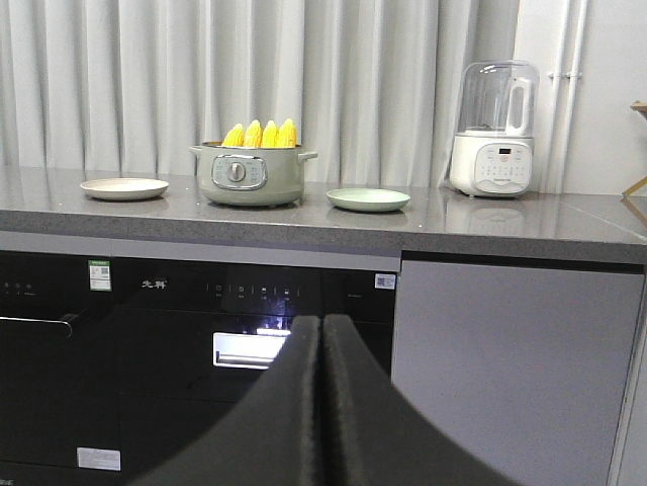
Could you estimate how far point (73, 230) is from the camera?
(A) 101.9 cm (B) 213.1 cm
(A) 101.9 cm
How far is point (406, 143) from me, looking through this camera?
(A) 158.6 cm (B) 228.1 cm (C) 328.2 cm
(A) 158.6 cm
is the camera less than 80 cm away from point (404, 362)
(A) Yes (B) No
(B) No
